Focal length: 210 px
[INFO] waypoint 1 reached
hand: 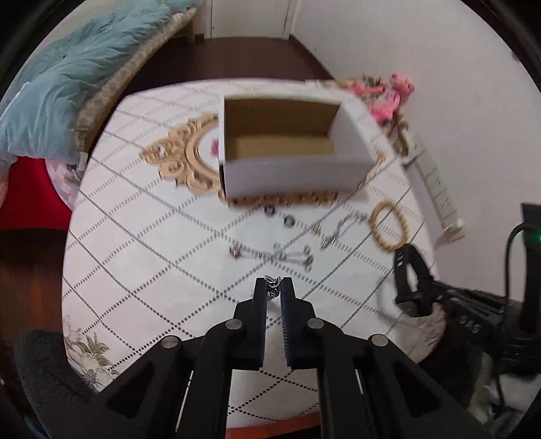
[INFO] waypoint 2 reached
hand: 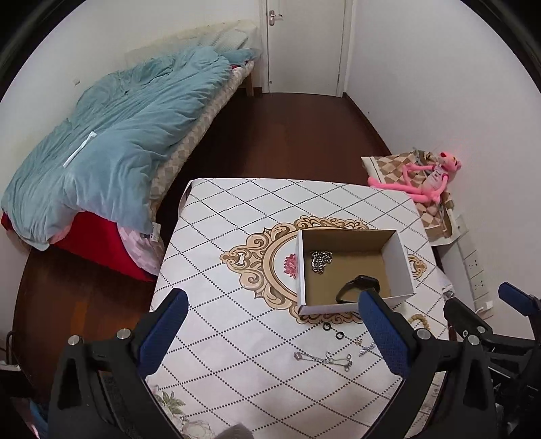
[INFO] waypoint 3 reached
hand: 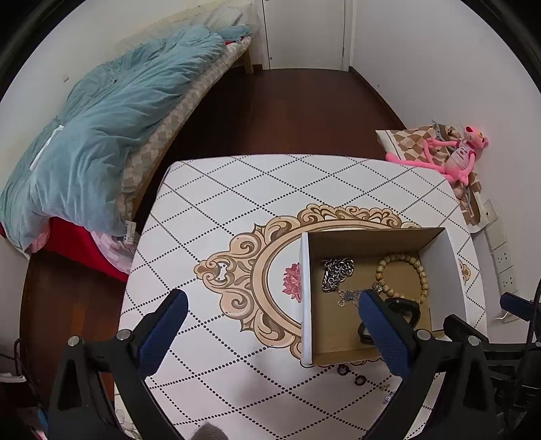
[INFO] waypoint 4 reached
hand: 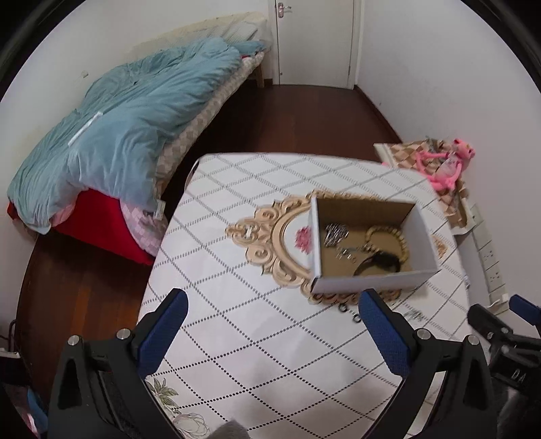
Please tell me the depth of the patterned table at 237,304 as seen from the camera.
Approx. 27.2 cm

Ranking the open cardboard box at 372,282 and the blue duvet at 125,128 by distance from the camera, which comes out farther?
The blue duvet

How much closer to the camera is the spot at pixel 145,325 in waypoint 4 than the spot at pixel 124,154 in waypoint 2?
29.3 cm

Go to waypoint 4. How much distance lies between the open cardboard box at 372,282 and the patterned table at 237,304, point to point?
Approx. 18.2 cm

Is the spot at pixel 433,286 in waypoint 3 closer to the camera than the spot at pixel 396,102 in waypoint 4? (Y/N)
Y

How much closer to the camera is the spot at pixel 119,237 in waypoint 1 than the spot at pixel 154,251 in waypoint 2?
27.9 cm

